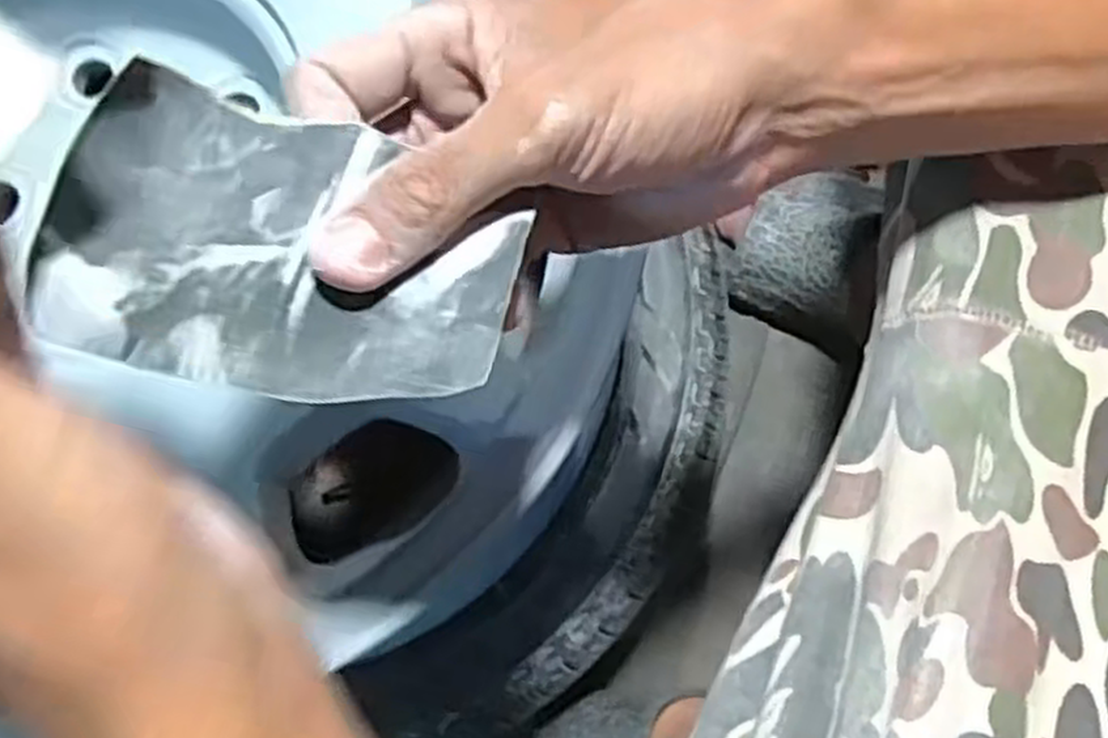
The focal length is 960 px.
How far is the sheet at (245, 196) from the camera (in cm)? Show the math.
Edge pixels: (52, 192), (504, 330)
True size ≈ 10.9 cm
Size in pixels = √((504 − 52)² + (330 − 192)²) = 473 px
Depth = focal length × true size ÷ size in pixels = 960 × 10.9 ÷ 473 = 22.1 cm
